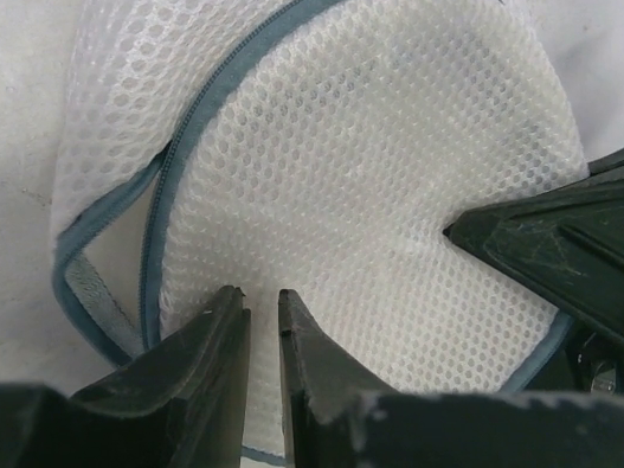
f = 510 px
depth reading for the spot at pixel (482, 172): 179 mm
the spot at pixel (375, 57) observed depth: 139 mm
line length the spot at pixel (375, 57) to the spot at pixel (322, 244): 57 mm
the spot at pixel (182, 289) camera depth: 133 mm
